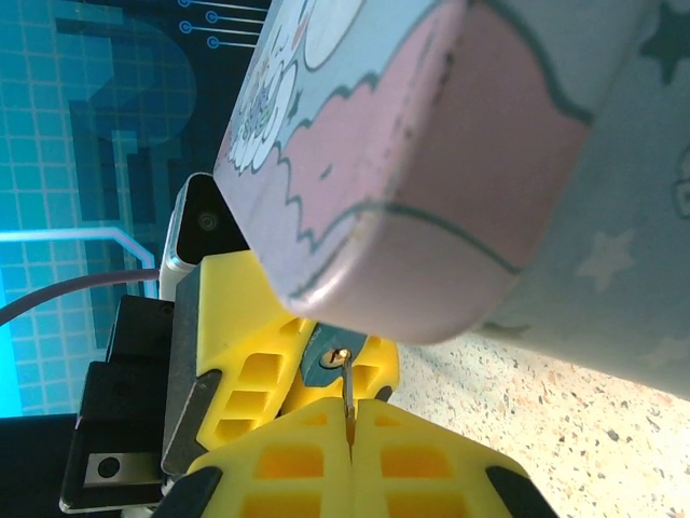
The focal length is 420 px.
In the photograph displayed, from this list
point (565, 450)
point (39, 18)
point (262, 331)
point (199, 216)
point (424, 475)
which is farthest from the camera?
point (39, 18)

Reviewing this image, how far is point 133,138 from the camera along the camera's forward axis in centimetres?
63.6

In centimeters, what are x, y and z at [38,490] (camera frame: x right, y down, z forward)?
(-11.9, 8.8, 16.1)

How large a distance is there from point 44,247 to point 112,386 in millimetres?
612

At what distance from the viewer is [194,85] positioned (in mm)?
653

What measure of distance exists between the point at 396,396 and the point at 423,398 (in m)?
0.041

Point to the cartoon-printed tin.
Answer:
(452, 163)

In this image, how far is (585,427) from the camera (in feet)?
0.473

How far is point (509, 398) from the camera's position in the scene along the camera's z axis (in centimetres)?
18.1

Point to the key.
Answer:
(347, 389)

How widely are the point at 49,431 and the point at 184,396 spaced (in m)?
0.120

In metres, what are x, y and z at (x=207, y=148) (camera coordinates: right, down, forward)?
(-0.223, -0.184, 0.675)

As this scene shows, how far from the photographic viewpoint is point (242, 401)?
111 millimetres

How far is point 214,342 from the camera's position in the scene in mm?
101

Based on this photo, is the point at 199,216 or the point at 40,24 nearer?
the point at 199,216

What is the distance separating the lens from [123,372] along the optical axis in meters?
0.142

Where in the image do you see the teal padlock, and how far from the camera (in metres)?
(320, 364), 0.107 metres

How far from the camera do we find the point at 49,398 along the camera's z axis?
0.660 meters

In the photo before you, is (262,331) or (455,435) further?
(262,331)
